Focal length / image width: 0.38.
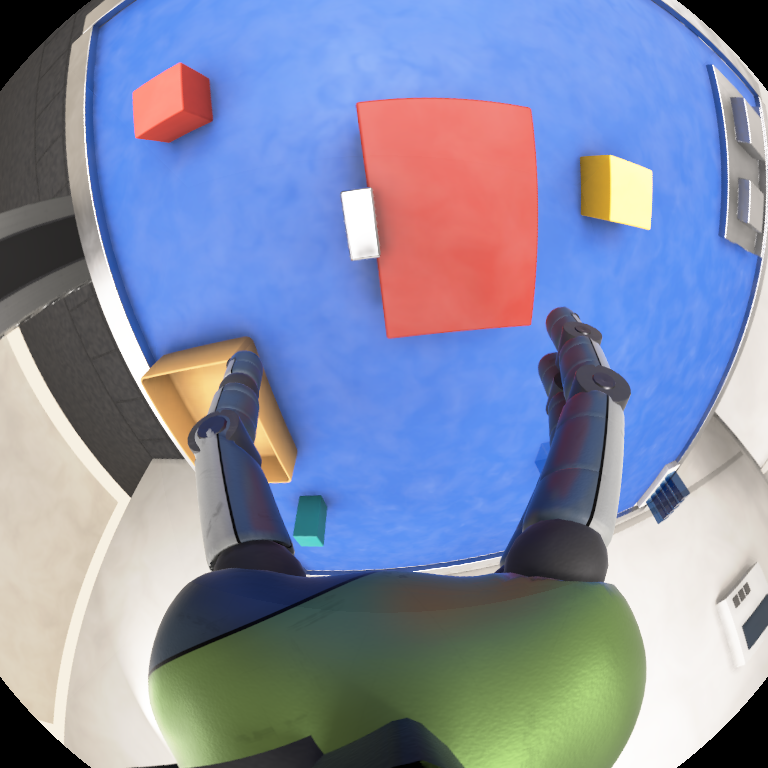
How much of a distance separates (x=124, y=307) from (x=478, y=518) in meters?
0.628

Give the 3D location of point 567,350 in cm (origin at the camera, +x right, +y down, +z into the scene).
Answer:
(6.2, -1.1, 8.5)

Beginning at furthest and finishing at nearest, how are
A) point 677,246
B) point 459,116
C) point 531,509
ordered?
point 677,246, point 459,116, point 531,509

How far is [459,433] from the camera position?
351mm

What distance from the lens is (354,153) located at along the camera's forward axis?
177 mm

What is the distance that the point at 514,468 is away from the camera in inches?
15.86

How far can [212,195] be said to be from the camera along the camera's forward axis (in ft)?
0.603

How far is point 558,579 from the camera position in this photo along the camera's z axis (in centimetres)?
3.0

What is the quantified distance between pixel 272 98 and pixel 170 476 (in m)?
2.147

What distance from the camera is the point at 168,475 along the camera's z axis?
155.6 centimetres

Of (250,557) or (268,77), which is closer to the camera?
(250,557)

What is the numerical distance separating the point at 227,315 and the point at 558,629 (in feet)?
0.993

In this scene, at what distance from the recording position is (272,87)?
134 millimetres

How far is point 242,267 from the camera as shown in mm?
225

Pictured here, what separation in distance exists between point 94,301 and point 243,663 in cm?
191.6

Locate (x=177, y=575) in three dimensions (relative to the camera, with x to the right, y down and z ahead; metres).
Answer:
(-1.047, 0.971, 0.984)

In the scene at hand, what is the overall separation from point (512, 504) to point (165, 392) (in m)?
0.567

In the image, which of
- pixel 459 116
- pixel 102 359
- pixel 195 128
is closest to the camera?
pixel 459 116

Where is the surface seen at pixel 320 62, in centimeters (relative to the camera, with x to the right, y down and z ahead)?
(-5.0, -25.5, 12.4)

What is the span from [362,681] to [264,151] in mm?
281

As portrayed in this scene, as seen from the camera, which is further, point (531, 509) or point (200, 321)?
point (200, 321)

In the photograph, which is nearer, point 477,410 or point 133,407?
point 477,410

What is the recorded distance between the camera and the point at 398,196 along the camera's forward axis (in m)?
0.146
